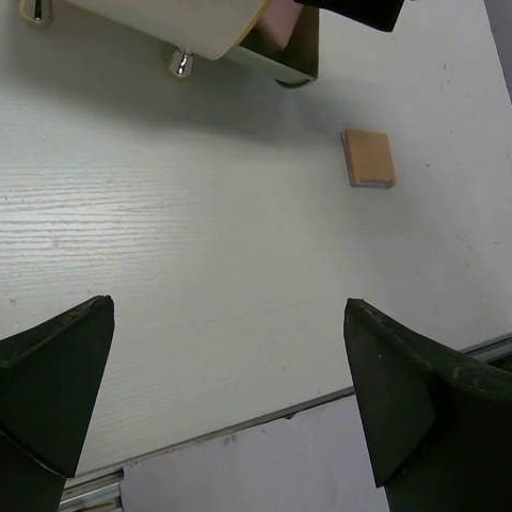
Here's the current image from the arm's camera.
Left or right of the gripper: the large cream cylinder at 208,27? -> Left
What's the horizontal offset of the tan square at 367,148 from the tool tip in this view? -> Right 15.3 centimetres
Looking at this photo, what's the depth of the large cream cylinder at 208,27? -> Approximately 29.4 centimetres
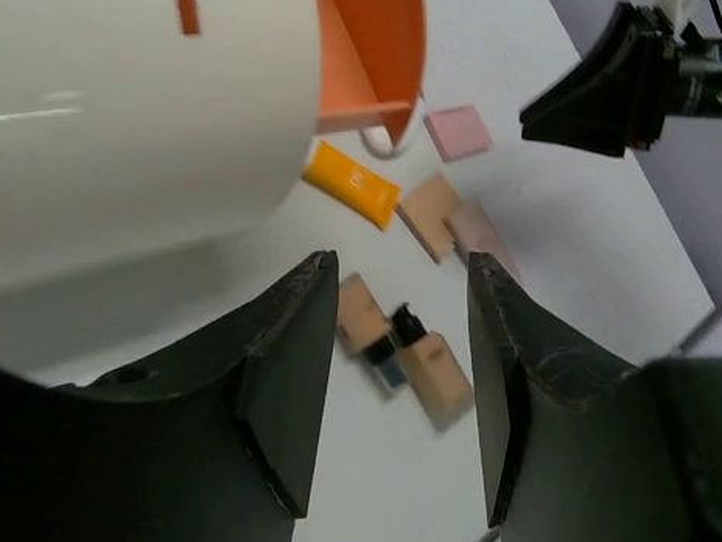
Left or right of the gripper: the cream cylinder at 103,134? -> Left
Looking at this photo, what's the depth of the cream cylinder at 103,134? -> Approximately 21.9 centimetres
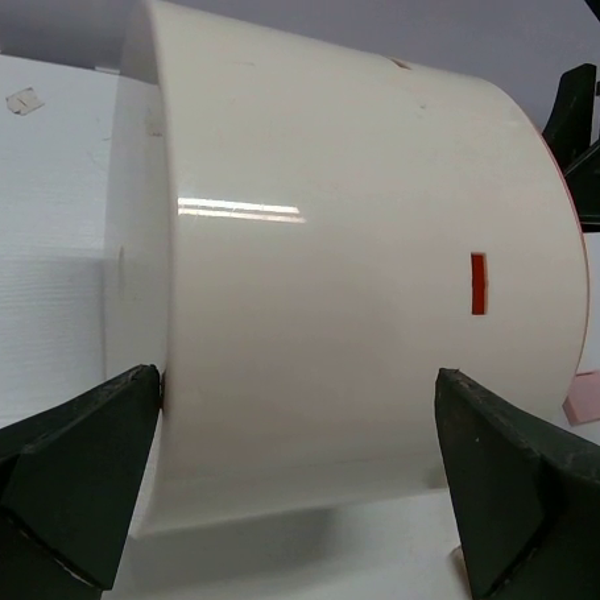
Looking at this photo, what's the depth of the cream cylinder at 315,197? -> Approximately 16.3 centimetres
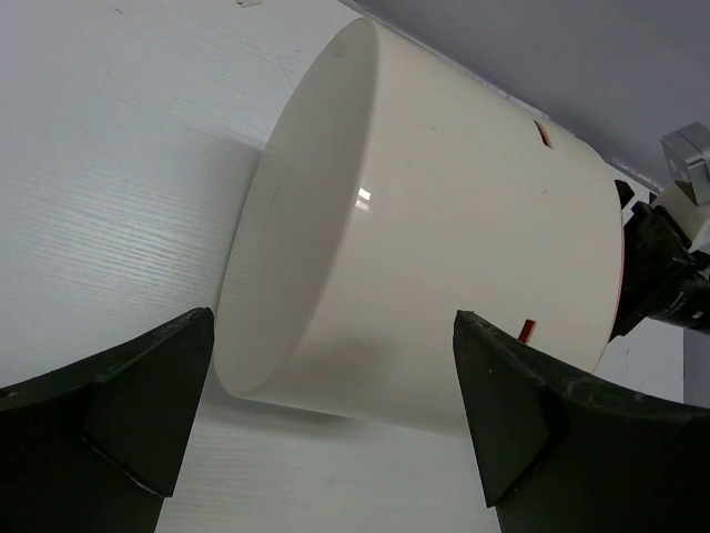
Looking at this photo, what's the depth of the cream cylinder at 413,199? -> Approximately 18.1 centimetres
